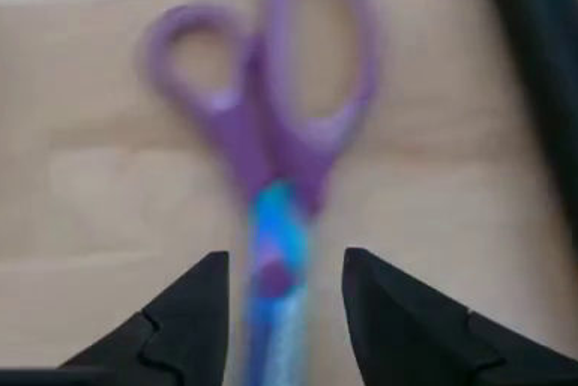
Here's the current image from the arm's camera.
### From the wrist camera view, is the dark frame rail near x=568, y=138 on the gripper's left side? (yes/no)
No.

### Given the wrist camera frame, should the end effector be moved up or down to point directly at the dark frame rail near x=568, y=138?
Up.

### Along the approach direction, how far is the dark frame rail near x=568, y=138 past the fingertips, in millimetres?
49 mm.

